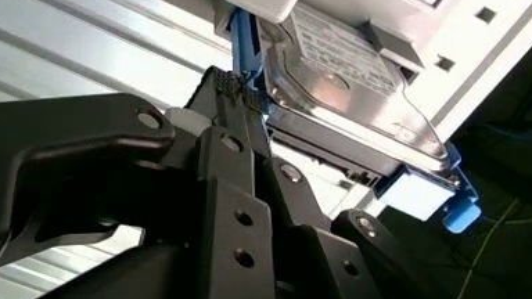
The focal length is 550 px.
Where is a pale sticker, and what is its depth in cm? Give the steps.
Position in the image: (344, 54)
Endpoints: (295, 30), (393, 79)
Size in the image = √((393 - 295)² + (79 - 30)²) = 110 px
Actual size ≈ 6.1 cm
Distance = focal length · actual size / size in the image = 550 · 6.1 / 110 = 30.5 cm
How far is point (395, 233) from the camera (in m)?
1.50
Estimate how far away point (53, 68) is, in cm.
38.6
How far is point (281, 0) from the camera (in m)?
0.20
